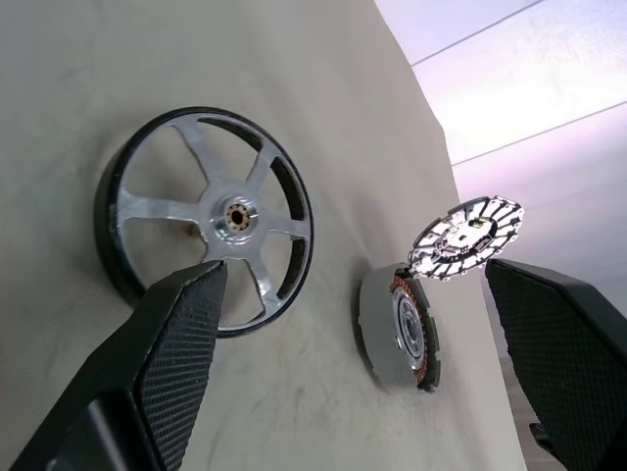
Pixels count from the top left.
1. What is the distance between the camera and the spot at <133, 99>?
Approx. 14.6 cm.
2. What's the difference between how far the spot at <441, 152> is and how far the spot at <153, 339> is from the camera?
Approx. 71.2 cm.
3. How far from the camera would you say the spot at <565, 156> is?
Approx. 90.5 cm.
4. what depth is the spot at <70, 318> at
Approx. 10.8 cm.
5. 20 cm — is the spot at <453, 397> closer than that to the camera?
No.
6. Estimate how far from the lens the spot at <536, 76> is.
Approx. 75.4 cm.
